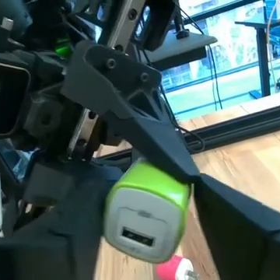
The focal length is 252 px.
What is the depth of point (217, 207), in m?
0.08
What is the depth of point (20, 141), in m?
0.15
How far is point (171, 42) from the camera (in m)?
1.10
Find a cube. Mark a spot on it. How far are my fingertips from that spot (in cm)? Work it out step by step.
Where the fingertips would meet: pixel (154, 182), depth ≈ 10.9 cm
Cube: pixel (145, 206), depth ≈ 8.7 cm
Forward = object depth - fingertip depth = 8.7 - 10.9 = -2.2 cm
Right of the fingertips ≈ -0.5 cm
Down from the fingertips ≈ 0.5 cm
Straight-line distance = sqrt(forward^2 + right^2 + down^2) = sqrt((-2.2)^2 + (-0.5)^2 + 0.5^2) = 2.3 cm
